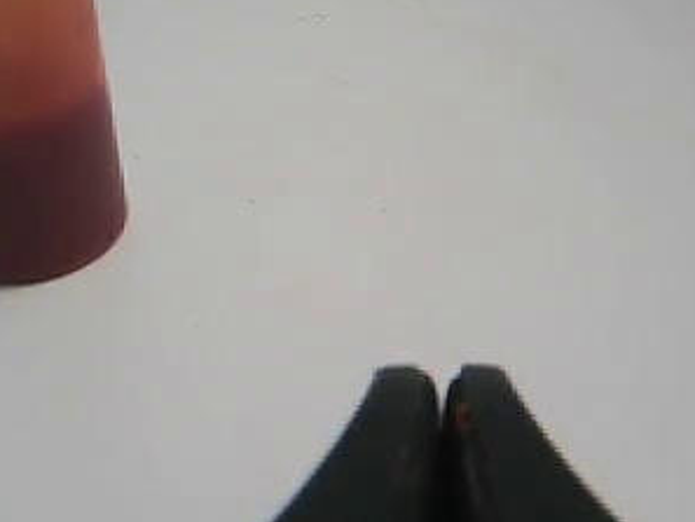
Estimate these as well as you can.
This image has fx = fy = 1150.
How far is the spot at pixel 417,225 from me, looking through this camera? Round it. Reply in plain English.
The depth at the spot at pixel 417,225 is 0.44 m.
0.8 m: is the spot at pixel 515,328 farther than that from the camera?
No.
From where this photo was taken, how far away is the spot at pixel 649,200? Round it. Reply in plain English.
Looking through the camera, the spot at pixel 649,200 is about 0.45 m away.
Which sits further from the lens, the spot at pixel 401,338 or the spot at pixel 618,85? Reply in plain English.
Of the spot at pixel 618,85 and the spot at pixel 401,338, the camera is farther from the spot at pixel 618,85.
Tell me how far into the scene the spot at pixel 544,368 sits, measured from the camera. Round it. Reply in plain English.
In camera coordinates, the spot at pixel 544,368 has a depth of 0.38 m.
